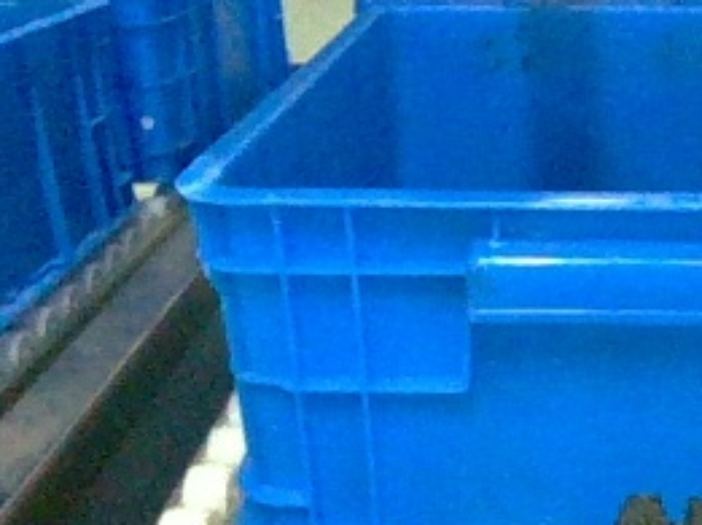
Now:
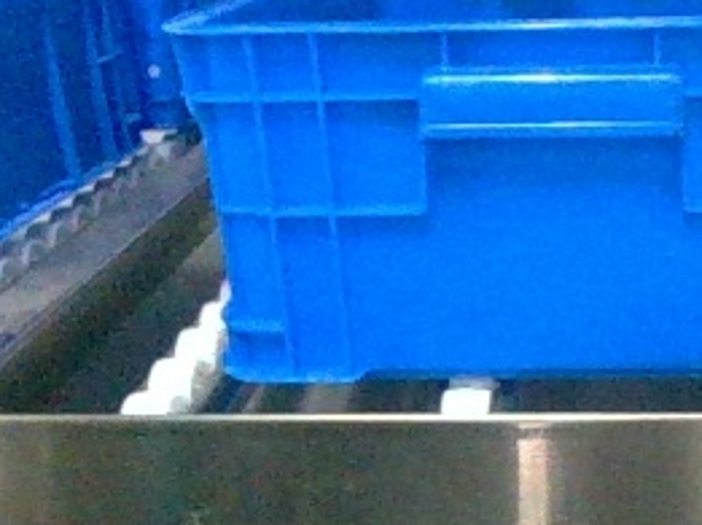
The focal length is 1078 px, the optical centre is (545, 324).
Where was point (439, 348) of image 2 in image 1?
[476, 521]
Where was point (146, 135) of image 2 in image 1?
[138, 190]
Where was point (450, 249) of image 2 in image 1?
[493, 424]
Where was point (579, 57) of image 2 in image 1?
[646, 237]
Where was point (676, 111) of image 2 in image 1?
out of view
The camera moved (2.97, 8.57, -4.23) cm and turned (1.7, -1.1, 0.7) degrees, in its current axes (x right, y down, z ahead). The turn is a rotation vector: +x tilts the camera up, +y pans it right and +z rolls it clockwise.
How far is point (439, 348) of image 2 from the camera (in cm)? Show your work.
In image 1: (476, 521)
Lens distortion: small
With the camera's turn undone = (476, 521) rotated by (-1.7, 1.1, -0.7) degrees = (499, 555)
Shift in y = 555 - 348 = 207 px
Pixels from centre = 555 - 324 = 231 px
Depth = (focal length × move down - pixels from centre × move ahead) / shift = (1078 × 8.57 - 231 × (-4.23)) / 207 = (9238.46 - (-977.13)) / 207 = 10215.59 / 207 = 49.4 cm
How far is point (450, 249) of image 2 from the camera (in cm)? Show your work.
In image 1: (493, 424)
Lens distortion: small
With the camera's turn undone = (493, 424) rotated by (-1.7, 1.1, -0.7) degrees = (515, 457)
Shift in y = 457 - 249 = 208 px
Pixels from centre = 457 - 324 = 133 px
Depth = (focal length × move down - pixels from centre × move ahead) / shift = (1078 × 8.57 - 133 × (-4.23)) / 208 = (9238.46 - (-562.59)) / 208 = 9801.05 / 208 = 47.1 cm
